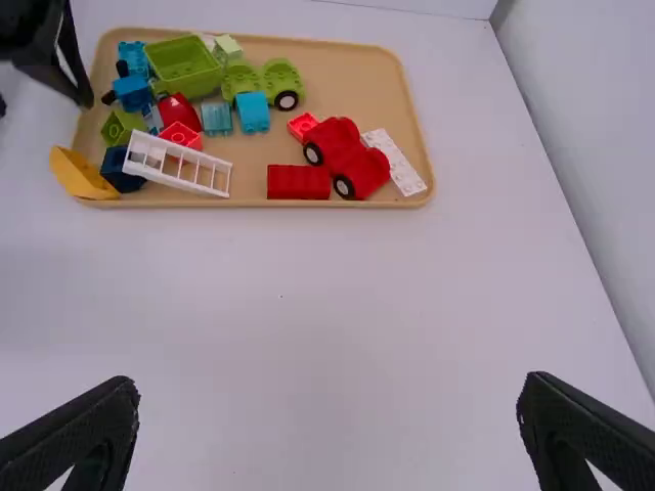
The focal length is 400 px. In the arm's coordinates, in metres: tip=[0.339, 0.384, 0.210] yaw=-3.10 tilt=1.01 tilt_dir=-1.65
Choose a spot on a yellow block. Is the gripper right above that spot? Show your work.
Yellow block: pixel (78, 176)
Where the gripper would land: (276, 461)
Gap right in the image ≈ -0.189 m
Gap up in the image ≈ 0.219 m
Image right, in the arm's axes = (cos(yaw), sin(yaw)) = (cos(-3.10), sin(-3.10)) = (-0.999, -0.042)
Image up, in the arm's axes = (-sin(yaw), cos(yaw)) = (0.042, -0.999)
Move = gap right * image right + gap up * image up = -0.189 * (-0.999, -0.042) + 0.219 * (0.042, -0.999) = (0.198, -0.211) m
Goal = tip + move = (0.339, 0.384) + (0.198, -0.211) = (0.537, 0.173) m
Distance to move = sqrt(0.198^2 + (-0.211)^2) = 0.289 m
Lined up (within 0.02 m)? 0.289 >= 0.02, so no
